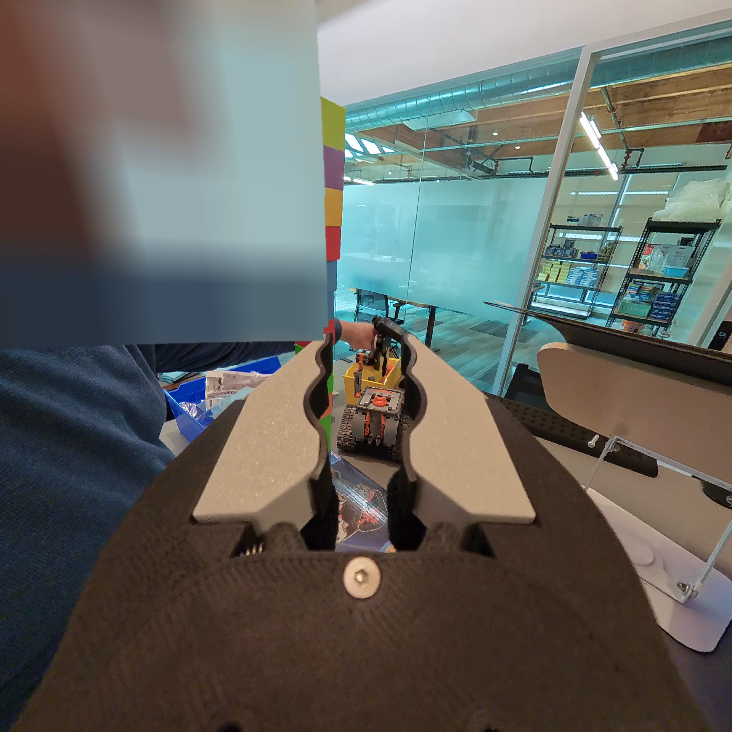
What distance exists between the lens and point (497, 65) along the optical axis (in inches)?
72.14

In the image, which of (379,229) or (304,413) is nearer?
(304,413)

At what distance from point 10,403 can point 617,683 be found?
13.07 inches

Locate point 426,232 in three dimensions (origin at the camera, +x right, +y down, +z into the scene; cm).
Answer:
(48.7, -108.1, 249.2)

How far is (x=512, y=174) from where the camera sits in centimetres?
201.1

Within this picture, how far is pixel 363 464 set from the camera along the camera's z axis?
0.62m

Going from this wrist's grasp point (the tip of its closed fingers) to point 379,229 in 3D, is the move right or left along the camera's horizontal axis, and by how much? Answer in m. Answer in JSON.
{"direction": "right", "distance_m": 0.122}

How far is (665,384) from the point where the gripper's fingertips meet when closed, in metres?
0.35

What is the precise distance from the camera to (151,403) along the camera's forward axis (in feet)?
1.24

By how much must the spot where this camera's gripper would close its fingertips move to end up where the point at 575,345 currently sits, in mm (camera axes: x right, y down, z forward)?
(249, -9, 213)

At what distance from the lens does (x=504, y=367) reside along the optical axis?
2301 millimetres

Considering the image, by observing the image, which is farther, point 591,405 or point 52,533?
point 591,405

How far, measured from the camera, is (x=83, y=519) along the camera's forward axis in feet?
0.74

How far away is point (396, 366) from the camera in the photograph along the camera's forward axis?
0.87m

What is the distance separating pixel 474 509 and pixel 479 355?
443.3 cm

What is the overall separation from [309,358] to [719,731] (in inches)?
21.80

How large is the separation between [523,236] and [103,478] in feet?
7.82

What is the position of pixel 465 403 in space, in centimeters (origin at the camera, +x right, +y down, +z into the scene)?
(3.0, 1.1, 9.2)

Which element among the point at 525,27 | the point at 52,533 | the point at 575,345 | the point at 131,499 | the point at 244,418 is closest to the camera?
the point at 244,418

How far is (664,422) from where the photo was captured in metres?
0.37

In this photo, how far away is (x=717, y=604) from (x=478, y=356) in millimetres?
3940

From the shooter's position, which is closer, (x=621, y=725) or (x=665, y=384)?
(x=621, y=725)

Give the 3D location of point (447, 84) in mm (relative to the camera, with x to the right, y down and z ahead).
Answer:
(545, -1897, 2067)

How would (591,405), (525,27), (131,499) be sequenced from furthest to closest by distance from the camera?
(525,27), (591,405), (131,499)

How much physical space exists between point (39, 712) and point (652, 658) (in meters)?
0.08

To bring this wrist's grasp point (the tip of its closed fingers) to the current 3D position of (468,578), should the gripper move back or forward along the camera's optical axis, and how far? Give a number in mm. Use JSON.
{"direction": "back", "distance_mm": 103}

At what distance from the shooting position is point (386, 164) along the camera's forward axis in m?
2.59
